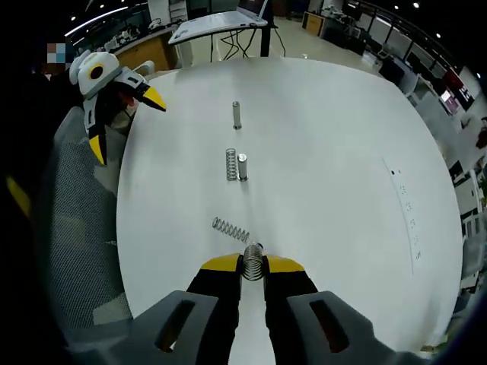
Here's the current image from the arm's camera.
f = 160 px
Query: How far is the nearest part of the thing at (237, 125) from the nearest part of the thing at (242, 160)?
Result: Roughly 9.3 centimetres.
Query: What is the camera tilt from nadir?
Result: Roughly 23°.
